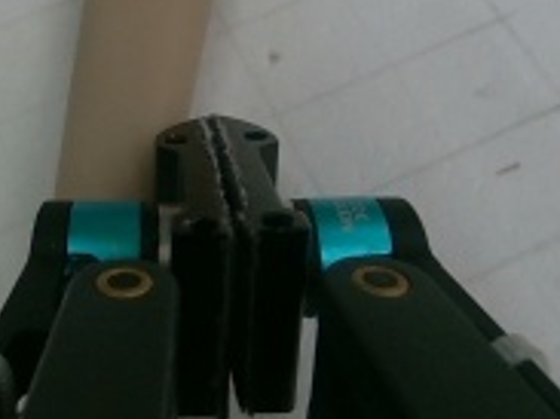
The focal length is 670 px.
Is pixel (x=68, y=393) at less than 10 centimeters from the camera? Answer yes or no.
Yes.
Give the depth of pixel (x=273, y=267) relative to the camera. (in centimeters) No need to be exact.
7 centimeters.
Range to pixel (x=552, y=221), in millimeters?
122 millimeters.
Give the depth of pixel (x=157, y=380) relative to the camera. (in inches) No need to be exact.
2 inches.
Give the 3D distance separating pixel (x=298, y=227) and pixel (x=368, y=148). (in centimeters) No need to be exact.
5 centimeters.
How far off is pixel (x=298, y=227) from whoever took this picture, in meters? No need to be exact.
0.07 meters.
